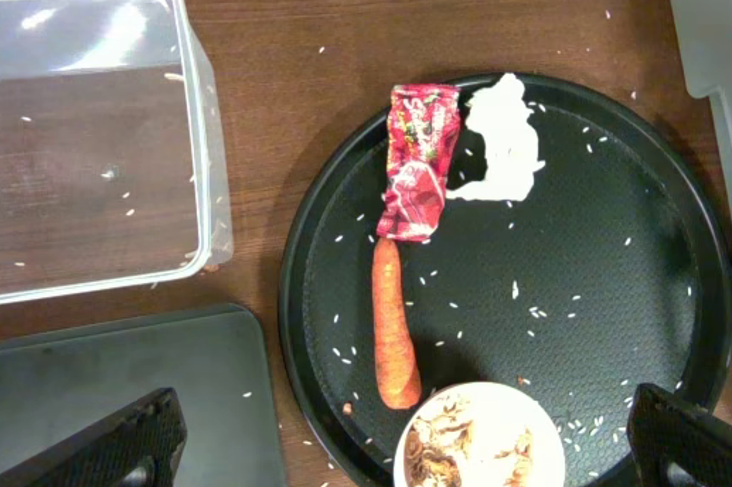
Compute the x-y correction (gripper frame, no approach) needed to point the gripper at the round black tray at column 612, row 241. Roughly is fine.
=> right by 7 in / down by 4 in
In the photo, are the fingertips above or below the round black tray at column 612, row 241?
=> below
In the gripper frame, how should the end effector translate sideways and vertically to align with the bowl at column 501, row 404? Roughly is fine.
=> right by 3 in / down by 7 in
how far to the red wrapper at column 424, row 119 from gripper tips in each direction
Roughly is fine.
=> right by 0 in / up by 0 in / forward by 11 in
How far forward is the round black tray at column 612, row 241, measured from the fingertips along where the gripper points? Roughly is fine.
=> roughly 11 in
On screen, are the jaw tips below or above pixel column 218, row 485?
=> above
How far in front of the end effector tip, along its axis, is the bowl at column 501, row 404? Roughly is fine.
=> roughly 7 in
